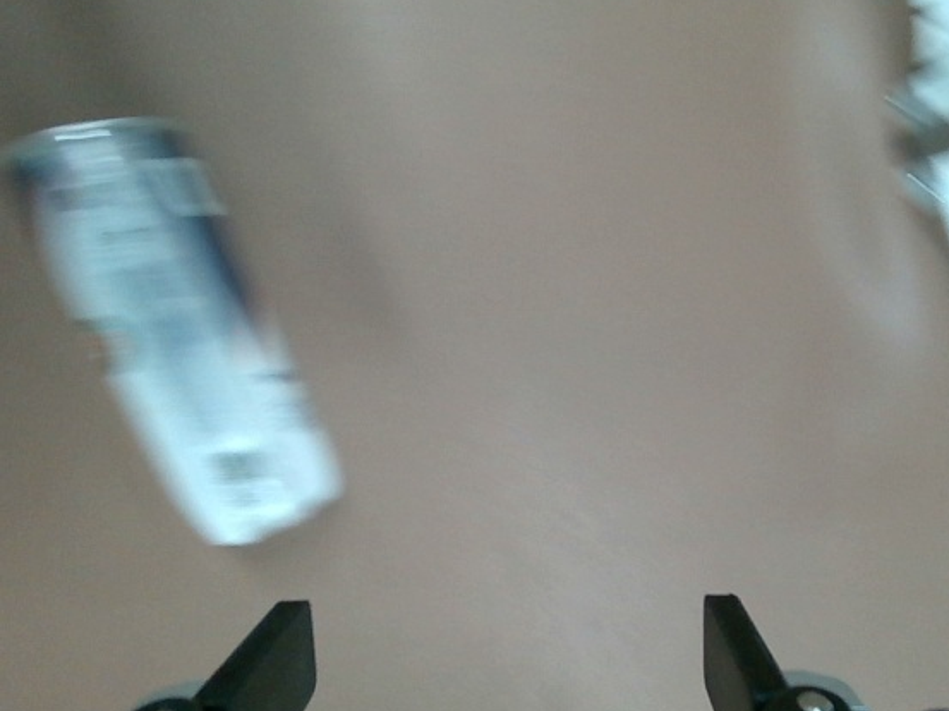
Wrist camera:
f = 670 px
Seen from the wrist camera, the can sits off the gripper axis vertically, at 119 mm up.
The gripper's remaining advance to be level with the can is 189 mm.
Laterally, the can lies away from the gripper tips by 206 mm to the left.
